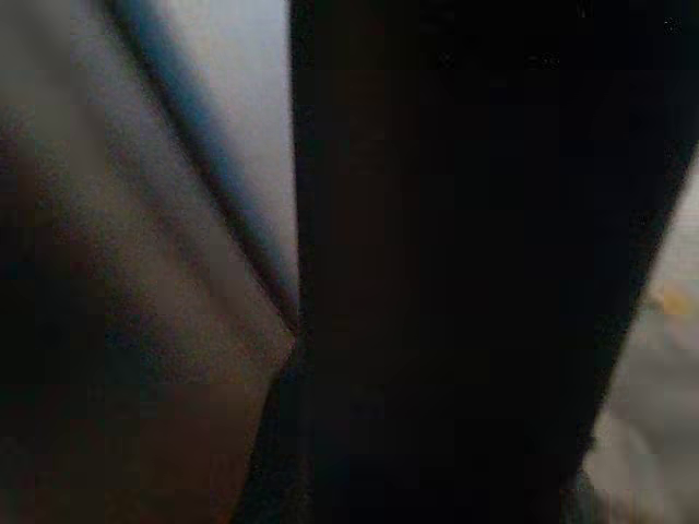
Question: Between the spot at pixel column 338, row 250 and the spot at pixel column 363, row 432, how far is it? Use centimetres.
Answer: 2.4

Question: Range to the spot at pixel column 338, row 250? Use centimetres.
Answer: 5.2

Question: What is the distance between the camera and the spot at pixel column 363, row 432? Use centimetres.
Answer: 5.6

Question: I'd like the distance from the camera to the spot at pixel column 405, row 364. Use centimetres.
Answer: 5.4

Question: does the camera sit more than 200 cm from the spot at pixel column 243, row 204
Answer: no

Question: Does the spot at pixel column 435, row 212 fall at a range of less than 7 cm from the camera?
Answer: yes

